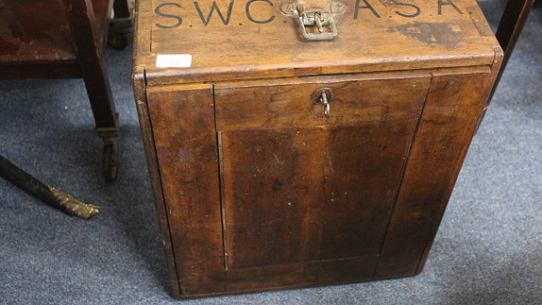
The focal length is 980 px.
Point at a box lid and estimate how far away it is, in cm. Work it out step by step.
Pixel: (273, 40)
Opposite edges: (137, 25), (482, 17)
Size in pixels = √((482 - 137)² + (25 - 17)²) = 345 px
Actual size ≈ 43.9 cm
Distance from the camera = focal length × actual size / size in pixels = 980 × 43.9 / 345 = 124.7 cm
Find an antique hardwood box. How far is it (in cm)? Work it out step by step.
Pixel: (306, 116)
Opposite edges: (159, 210), (479, 8)
Size in pixels = √((479 - 159)² + (210 - 8)²) = 378 px
Actual size ≈ 49.1 cm
Distance from the camera = focal length × actual size / size in pixels = 980 × 49.1 / 378 = 127.3 cm
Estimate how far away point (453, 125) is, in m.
1.282
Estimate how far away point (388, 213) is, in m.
1.401
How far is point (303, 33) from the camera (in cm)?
121.7
